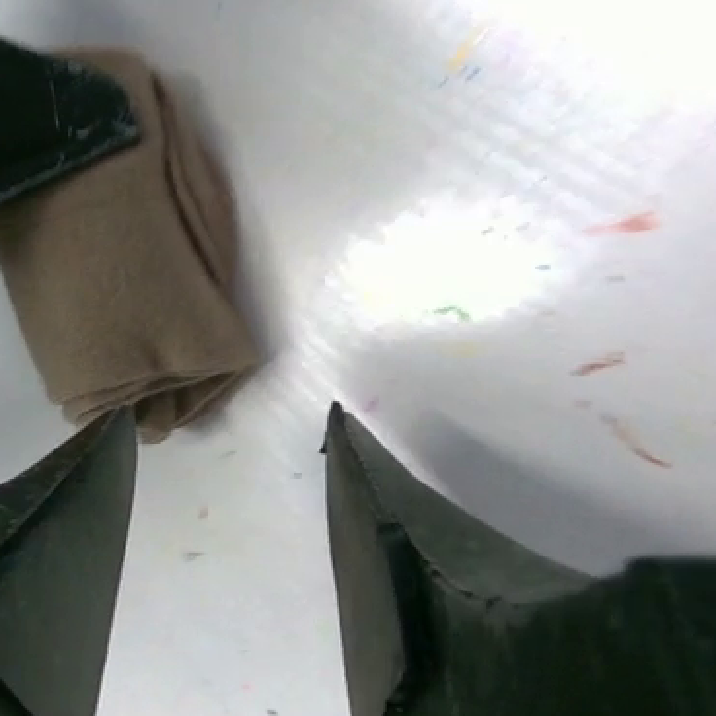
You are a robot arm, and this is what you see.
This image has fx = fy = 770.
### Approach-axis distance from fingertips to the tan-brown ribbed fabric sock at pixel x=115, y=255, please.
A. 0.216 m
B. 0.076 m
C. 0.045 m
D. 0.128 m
C. 0.045 m

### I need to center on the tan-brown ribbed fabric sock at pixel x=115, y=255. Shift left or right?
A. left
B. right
A. left

